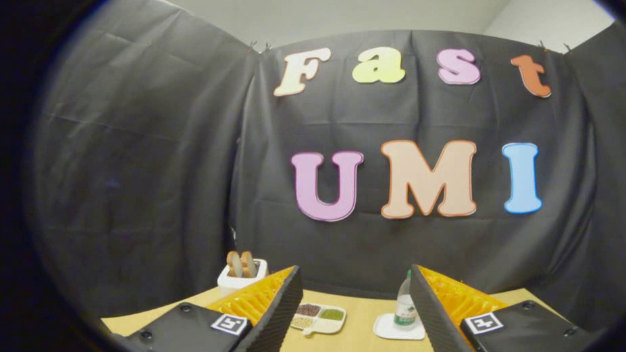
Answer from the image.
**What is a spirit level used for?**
Checking whether a surface is level

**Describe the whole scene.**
Black cloth hangs behind a light wooden table, with large colourful letters on it spelling "Fast UMI". On the table are a white container with slices of bread in it, a small divided tray with different coloured contents, and a bottle on a white tray. Two dark gripper fingers with orange-yellow parts reach in from the bottom.

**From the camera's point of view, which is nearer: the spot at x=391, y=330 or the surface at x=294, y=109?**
the spot at x=391, y=330

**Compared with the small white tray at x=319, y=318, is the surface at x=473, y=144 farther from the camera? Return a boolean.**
true

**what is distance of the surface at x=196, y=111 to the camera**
0.858 metres

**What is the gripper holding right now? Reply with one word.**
Nothing

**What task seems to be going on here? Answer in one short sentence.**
The open gripper seems to be getting ready to handle one of the items on the table, though it isn't clear which.

